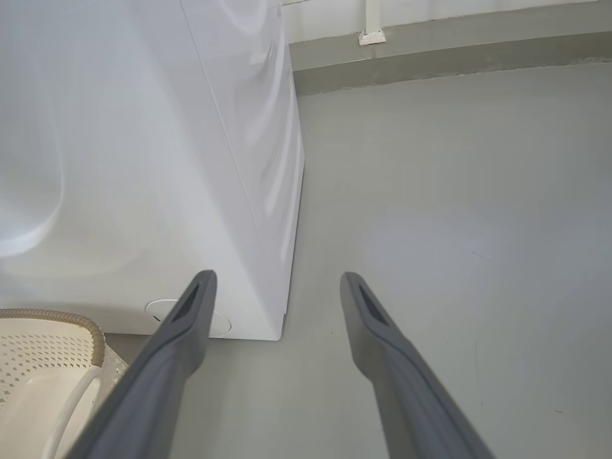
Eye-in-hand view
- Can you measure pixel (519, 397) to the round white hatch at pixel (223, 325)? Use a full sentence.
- The distance separating pixel (519, 397) and the round white hatch at pixel (223, 325) is roughly 32.3 cm.
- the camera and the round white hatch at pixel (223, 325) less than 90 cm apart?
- yep
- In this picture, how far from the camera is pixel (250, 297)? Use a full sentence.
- The camera sees pixel (250, 297) at a depth of 30.7 cm.
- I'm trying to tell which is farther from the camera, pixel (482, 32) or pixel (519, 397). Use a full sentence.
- When pixel (482, 32) and pixel (519, 397) are compared by camera distance, the farther is pixel (482, 32).
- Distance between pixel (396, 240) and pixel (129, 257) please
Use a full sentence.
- Pixel (396, 240) and pixel (129, 257) are 37.7 cm apart.
